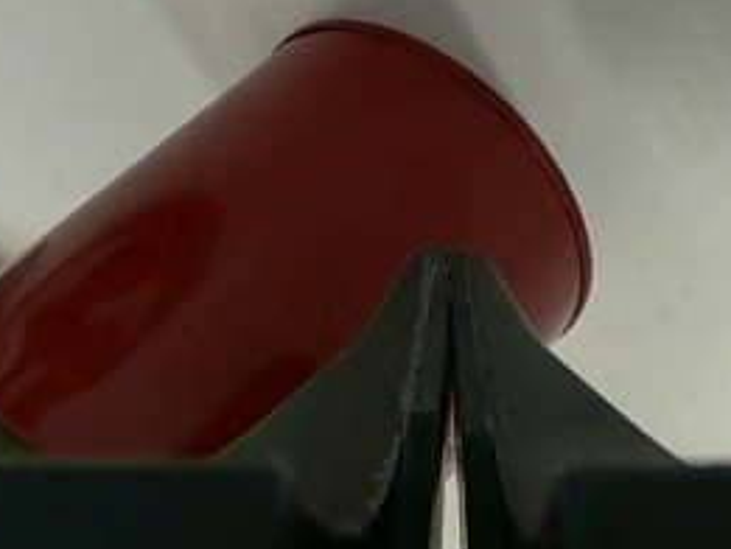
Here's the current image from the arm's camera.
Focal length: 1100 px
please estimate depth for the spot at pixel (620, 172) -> It's about 191 millimeters away.
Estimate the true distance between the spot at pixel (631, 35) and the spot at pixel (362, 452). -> They're about 106 millimeters apart.
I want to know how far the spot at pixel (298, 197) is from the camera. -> That's 182 millimeters.
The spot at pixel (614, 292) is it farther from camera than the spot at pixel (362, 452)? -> yep
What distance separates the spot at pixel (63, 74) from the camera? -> About 311 millimeters from the camera.
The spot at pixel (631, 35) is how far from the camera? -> Estimated at 168 millimeters.
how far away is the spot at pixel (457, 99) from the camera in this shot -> 197 millimeters.
